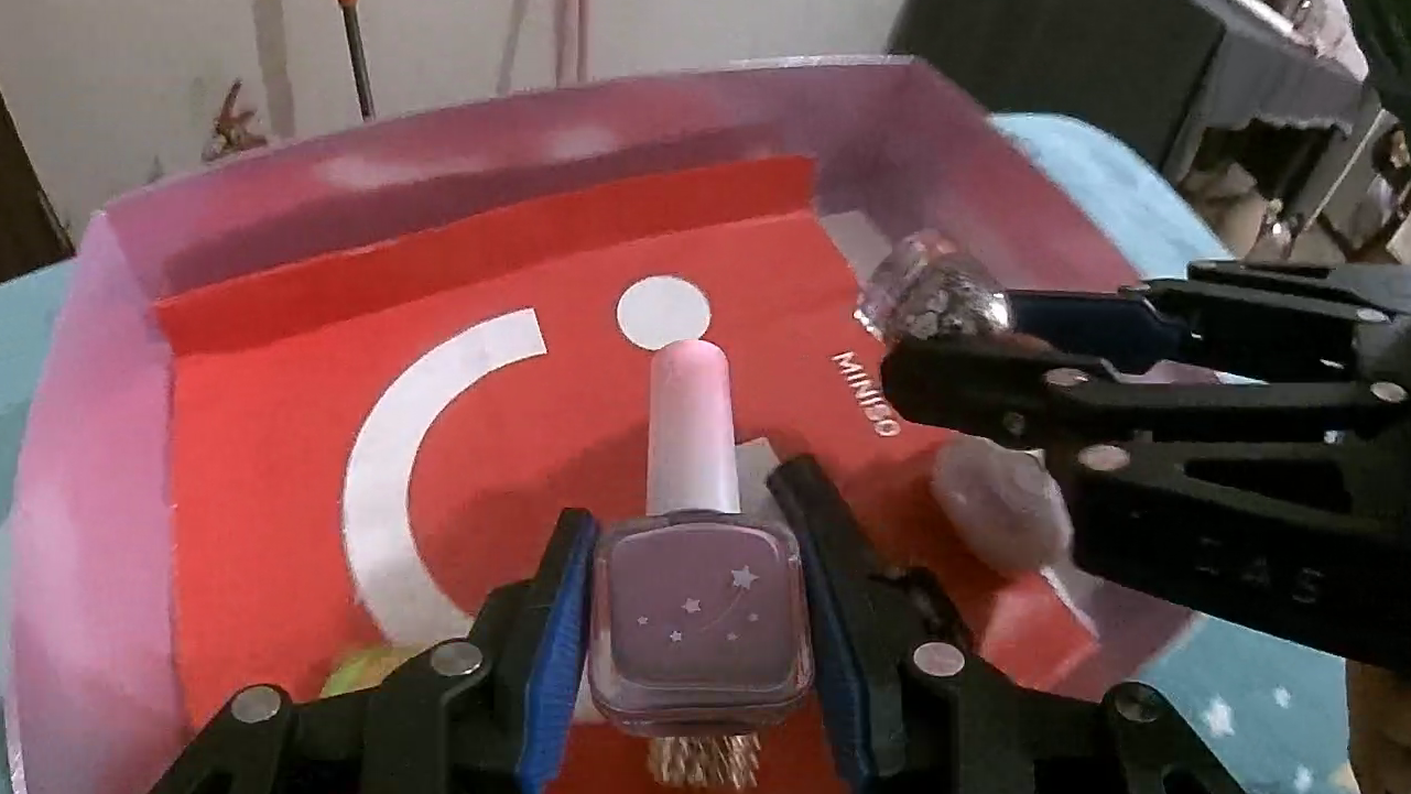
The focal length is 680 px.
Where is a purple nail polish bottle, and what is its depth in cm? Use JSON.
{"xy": [701, 609], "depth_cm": 9.9}
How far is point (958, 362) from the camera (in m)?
0.127
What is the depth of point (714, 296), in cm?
24.3
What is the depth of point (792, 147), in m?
0.264
